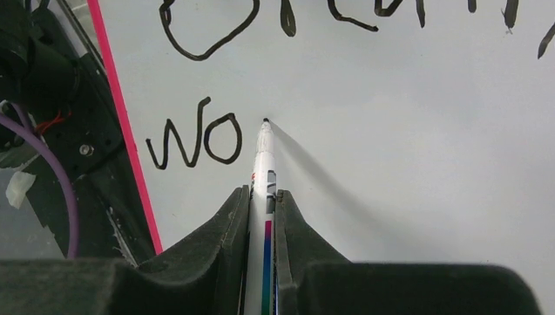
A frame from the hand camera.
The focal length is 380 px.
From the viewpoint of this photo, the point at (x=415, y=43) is 6.1in away.
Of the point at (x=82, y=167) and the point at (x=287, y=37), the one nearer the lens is the point at (x=287, y=37).
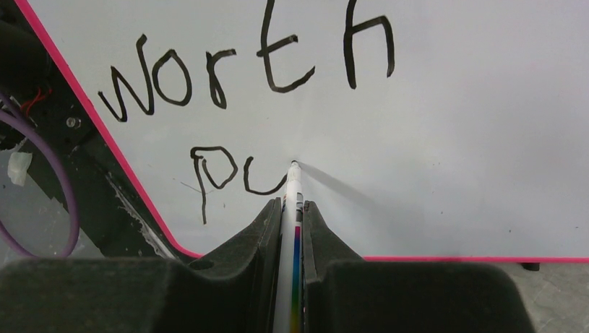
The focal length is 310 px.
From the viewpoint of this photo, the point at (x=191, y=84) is 6.7in away.
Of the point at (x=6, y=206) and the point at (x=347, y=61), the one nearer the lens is the point at (x=347, y=61).
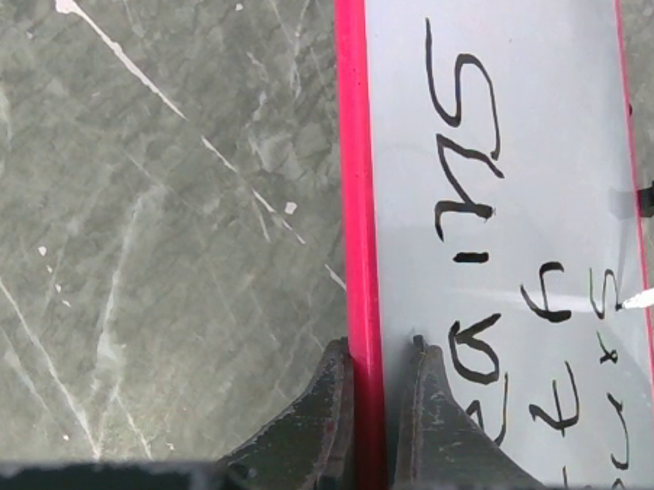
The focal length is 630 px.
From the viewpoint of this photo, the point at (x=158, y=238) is 13.7in away.
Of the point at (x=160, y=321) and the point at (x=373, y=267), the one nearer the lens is the point at (x=373, y=267).
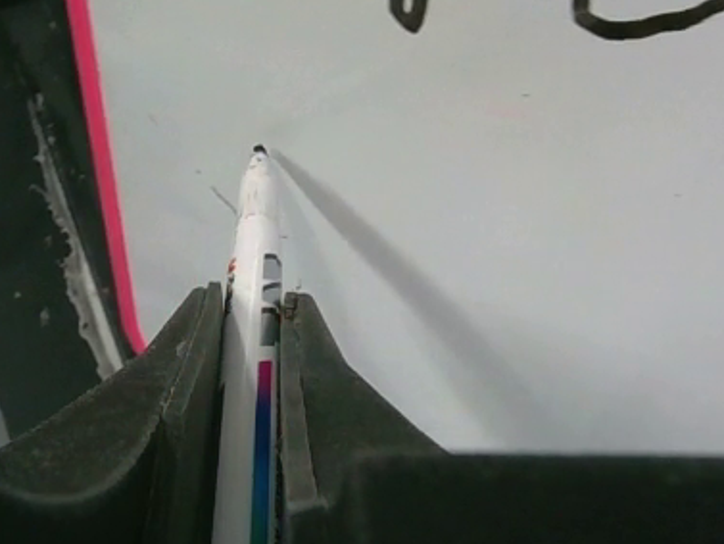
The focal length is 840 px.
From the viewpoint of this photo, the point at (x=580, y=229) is 6.9in away.
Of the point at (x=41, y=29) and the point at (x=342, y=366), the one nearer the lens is the point at (x=342, y=366).
